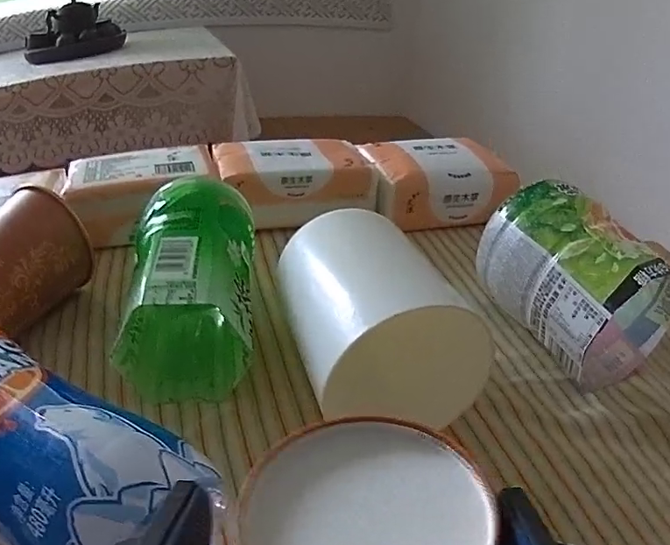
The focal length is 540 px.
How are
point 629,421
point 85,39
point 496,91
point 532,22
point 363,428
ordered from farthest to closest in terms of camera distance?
1. point 496,91
2. point 532,22
3. point 85,39
4. point 629,421
5. point 363,428

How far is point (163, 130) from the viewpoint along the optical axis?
986 millimetres

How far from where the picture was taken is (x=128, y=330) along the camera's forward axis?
209 mm

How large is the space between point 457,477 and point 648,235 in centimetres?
105.6

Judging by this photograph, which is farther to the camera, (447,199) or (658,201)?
(658,201)

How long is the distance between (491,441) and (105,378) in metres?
0.188

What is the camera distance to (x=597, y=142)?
1063mm

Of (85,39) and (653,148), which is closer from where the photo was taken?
(653,148)

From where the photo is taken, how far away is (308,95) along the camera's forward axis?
5.771ft

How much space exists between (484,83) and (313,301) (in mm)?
1388

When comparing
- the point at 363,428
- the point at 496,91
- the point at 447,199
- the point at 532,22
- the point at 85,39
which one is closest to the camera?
the point at 363,428

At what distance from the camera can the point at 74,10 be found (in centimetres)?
102.8

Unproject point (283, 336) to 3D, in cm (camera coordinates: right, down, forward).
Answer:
(-2.7, 3.4, 28.4)

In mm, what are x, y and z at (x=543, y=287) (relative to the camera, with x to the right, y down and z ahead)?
(106, 6, 260)

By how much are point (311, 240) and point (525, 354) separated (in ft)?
0.457

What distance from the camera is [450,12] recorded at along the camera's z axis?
1.514m

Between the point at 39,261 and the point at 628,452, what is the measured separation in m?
0.315

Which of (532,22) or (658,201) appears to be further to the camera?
(532,22)

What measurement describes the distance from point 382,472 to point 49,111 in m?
1.015

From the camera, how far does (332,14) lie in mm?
1626

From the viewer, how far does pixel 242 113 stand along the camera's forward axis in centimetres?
100.6

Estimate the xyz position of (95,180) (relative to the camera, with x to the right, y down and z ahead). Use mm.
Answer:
(-161, -66, 338)

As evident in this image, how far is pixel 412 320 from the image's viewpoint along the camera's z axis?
0.189 metres
